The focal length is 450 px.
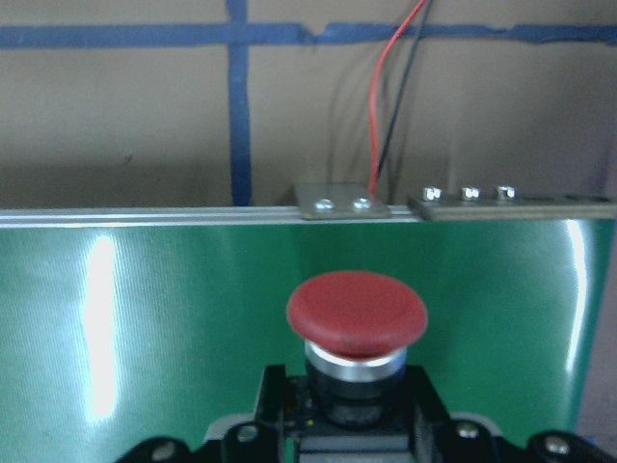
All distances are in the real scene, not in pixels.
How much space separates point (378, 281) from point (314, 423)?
0.048 m

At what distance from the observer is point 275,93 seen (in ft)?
0.721

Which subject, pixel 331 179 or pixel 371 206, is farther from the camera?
pixel 331 179

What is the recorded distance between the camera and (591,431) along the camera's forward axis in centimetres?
28.4

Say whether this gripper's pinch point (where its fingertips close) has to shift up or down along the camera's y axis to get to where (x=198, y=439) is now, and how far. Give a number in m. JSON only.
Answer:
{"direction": "down", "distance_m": 0.030}

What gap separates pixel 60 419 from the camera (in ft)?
0.605

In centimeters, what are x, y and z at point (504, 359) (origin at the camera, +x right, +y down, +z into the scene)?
(8.1, 5.3, 18.6)

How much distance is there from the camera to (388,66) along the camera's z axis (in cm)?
21.9

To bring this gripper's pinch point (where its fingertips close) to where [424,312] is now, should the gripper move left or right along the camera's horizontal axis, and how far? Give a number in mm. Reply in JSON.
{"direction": "right", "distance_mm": 22}

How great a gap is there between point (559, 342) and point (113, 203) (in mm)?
218

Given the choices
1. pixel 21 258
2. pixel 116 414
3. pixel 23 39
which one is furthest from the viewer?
pixel 23 39

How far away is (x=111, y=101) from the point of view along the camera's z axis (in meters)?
0.217

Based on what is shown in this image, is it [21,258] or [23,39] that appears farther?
[23,39]

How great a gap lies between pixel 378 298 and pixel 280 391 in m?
0.040

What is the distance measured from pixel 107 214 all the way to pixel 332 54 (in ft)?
0.414

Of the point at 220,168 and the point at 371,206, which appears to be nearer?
the point at 371,206

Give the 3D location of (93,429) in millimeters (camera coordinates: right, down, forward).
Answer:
(-90, 83, 186)

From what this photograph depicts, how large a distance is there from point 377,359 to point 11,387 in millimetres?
153

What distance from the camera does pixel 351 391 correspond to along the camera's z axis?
0.124 metres

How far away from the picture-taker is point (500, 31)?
217mm

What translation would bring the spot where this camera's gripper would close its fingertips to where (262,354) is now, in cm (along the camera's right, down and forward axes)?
(-3.1, -0.8, 2.1)

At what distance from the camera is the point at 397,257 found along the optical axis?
171mm

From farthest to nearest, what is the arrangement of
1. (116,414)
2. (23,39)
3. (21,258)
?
(23,39)
(116,414)
(21,258)

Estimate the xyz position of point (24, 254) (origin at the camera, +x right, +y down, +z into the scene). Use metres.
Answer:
(-0.105, 0.008, 0.164)

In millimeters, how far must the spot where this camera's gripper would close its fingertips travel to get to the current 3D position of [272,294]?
45

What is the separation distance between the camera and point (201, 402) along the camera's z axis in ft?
0.609

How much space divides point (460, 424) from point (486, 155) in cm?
15.9
